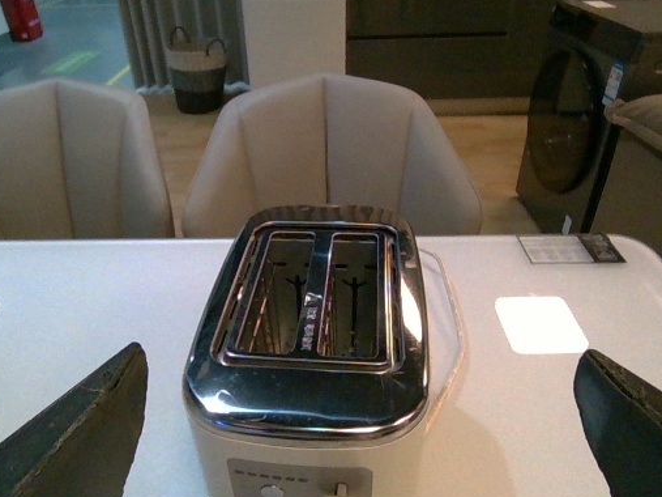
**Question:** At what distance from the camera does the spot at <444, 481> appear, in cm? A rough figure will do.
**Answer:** It's about 46 cm away.

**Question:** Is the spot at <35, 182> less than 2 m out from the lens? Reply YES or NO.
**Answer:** YES

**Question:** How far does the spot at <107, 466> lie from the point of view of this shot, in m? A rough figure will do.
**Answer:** Its depth is about 0.08 m.

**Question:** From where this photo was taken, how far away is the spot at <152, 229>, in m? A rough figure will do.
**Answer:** It's 0.89 m away.

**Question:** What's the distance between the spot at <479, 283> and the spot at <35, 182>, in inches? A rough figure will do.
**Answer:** 32 in

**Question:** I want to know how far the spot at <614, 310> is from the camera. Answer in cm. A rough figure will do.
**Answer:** Approximately 66 cm.

